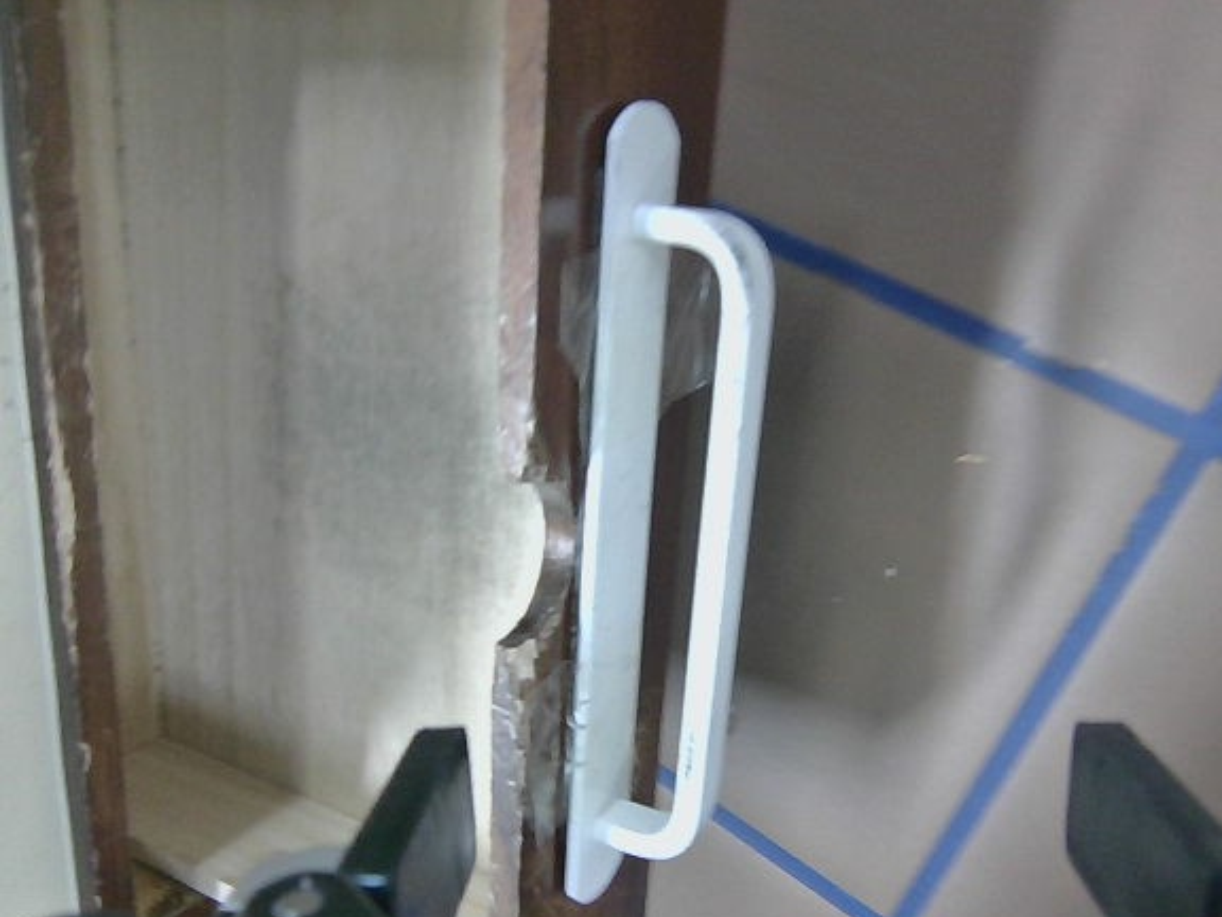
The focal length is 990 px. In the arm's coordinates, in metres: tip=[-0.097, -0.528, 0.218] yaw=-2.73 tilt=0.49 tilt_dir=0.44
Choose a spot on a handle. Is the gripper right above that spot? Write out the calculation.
Handle: pixel (609, 824)
Where the gripper would land: (1035, 489)
Gap right in the image ≈ -0.075 m
Gap up in the image ≈ -0.068 m
Image right, in the arm's axes = (cos(yaw), sin(yaw)) = (cos(-2.73), sin(-2.73)) = (-0.916, -0.400)
Image up, in the arm's axes = (-sin(yaw), cos(yaw)) = (0.400, -0.916)
Move = gap right × image right + gap up × image up = -0.075 × (-0.916, -0.400) + (-0.068) × (0.400, -0.916) = (0.041, 0.092) m
New position = tip + move = (-0.097, -0.528) + (0.041, 0.092) = (-0.056, -0.436) m
Length of the move = √(0.041² + 0.092²) = 0.101 m
Lined up (within 0.02 m)? 0.101 ≥ 0.02, so no
